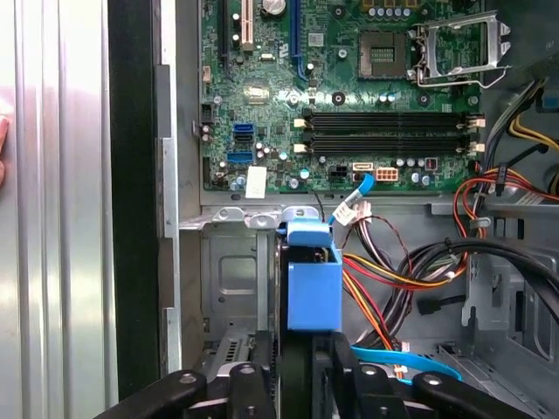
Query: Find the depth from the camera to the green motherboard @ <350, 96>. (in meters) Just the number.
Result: 0.301
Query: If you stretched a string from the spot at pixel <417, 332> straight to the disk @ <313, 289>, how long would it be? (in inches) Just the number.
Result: 9.8
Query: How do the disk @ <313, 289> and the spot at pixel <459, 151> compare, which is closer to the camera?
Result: disk @ <313, 289>
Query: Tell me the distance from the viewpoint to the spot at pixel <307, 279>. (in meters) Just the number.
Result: 0.125
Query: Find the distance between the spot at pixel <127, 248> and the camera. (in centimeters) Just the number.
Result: 14.8
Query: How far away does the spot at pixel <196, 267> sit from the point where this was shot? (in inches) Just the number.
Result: 11.8
